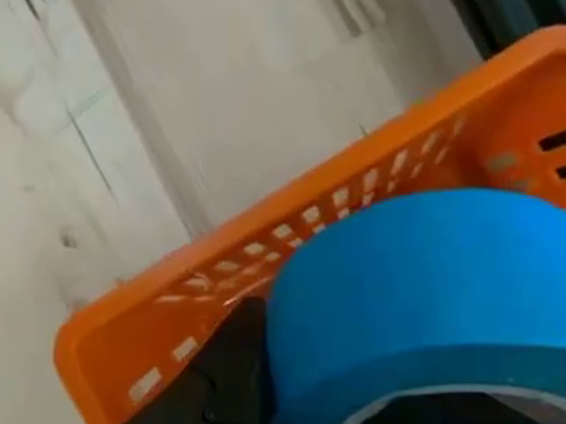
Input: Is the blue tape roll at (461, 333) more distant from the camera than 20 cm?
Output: no
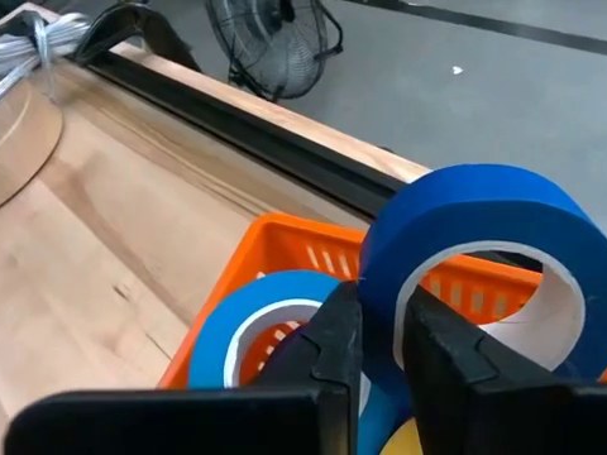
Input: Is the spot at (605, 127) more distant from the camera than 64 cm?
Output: yes
